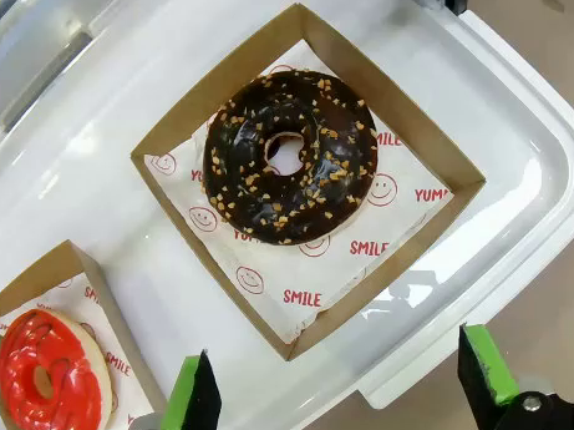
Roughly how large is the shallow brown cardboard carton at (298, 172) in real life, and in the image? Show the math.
True span ≈ 15.1 cm
Opposite edges: (209, 73), (394, 279)
Span in the image = √((394 - 209)² + (279 - 73)²) = 277 px
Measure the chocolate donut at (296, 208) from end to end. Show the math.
True span ≈ 8.8 cm
Opposite edges: (290, 71), (290, 243)
Span in the image = 243 - 71 = 172 px
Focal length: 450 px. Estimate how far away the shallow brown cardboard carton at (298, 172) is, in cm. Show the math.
Distance from the camera = focal length × true span / span in the image = 450 × 15.1 / 277 = 24.5 cm
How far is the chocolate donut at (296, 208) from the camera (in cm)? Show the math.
Distance from the camera = focal length × true span / span in the image = 450 × 8.8 / 172 = 23.0 cm
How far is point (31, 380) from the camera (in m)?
0.23
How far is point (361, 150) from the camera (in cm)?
21.5
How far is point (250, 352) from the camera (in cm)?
24.1
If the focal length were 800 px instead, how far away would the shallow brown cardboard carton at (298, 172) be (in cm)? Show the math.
Distance from the camera = focal length × true span / span in the image = 800 × 15.1 / 277 = 43.6 cm
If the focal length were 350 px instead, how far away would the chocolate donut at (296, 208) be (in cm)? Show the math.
Distance from the camera = focal length × true span / span in the image = 350 × 8.8 / 172 = 17.9 cm
